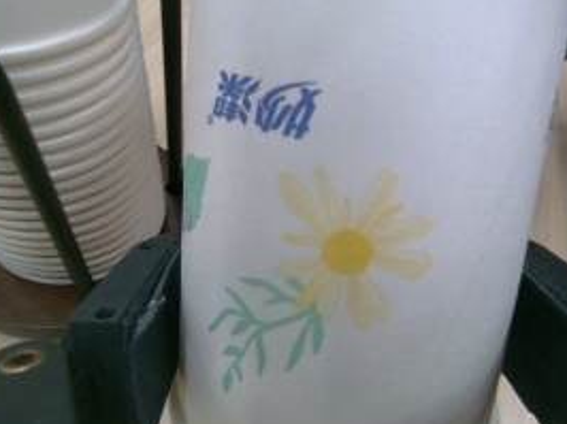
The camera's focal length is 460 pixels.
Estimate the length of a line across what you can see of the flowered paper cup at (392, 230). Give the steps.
Actual size ≈ 4.6 cm
Edge pixels: (184, 222), (526, 236)
Size in the image = √((526 - 184)² + (236 - 222)²) = 342 px
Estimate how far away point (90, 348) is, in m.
0.062
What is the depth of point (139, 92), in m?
0.144
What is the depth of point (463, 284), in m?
0.055
